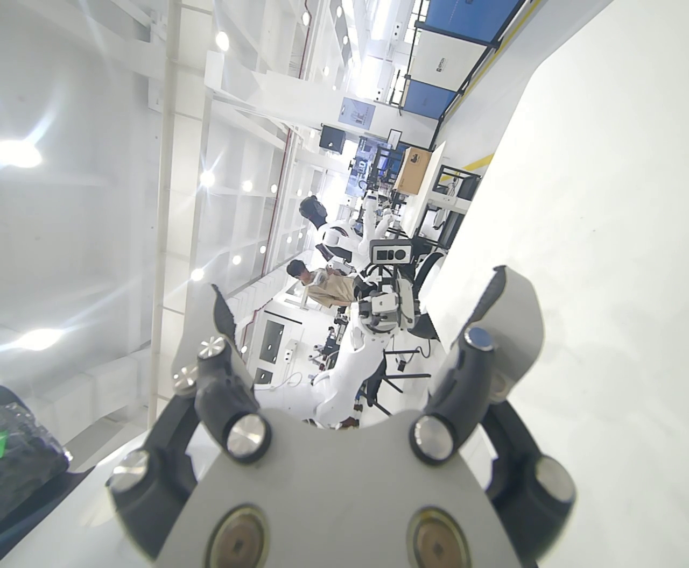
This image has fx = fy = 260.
farther from camera: the spot at (x=85, y=264) or the spot at (x=580, y=190)?
A. the spot at (x=580, y=190)
B. the spot at (x=85, y=264)
B. the spot at (x=85, y=264)
How long would a straight line from the spot at (x=288, y=331) to the spot at (x=126, y=238) be?
A. 31.56 metres
B. 7.04 metres
C. 14.90 metres
D. 3.32 metres
D. 3.32 metres
If you measured straight from the spot at (x=96, y=523) to the spot at (x=106, y=155) with a ruler, what would you get?
A. 1.95 metres
B. 3.73 metres
B. 3.73 metres
What's the depth of the spot at (x=96, y=523) in this frame?
A. 0.12 metres
B. 0.27 metres
B. 0.27 metres
Which is farther out, the spot at (x=288, y=331) or the spot at (x=126, y=238)?
A. the spot at (x=126, y=238)
B. the spot at (x=288, y=331)
B. the spot at (x=288, y=331)
Please tell me the depth of the spot at (x=567, y=413) as seen from the camera.
A. 0.34 metres
B. 0.22 metres
C. 0.82 metres
D. 0.53 metres
B. 0.22 metres
What's the depth to the spot at (x=106, y=155)?
A. 1.35 metres
B. 0.69 metres
C. 5.16 metres
D. 2.64 metres
D. 2.64 metres
